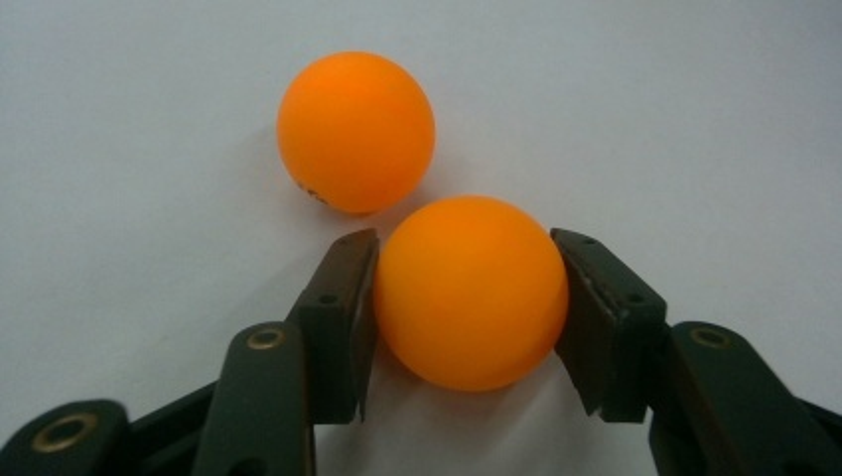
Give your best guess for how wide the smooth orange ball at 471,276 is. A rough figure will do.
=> approximately 4 centimeters
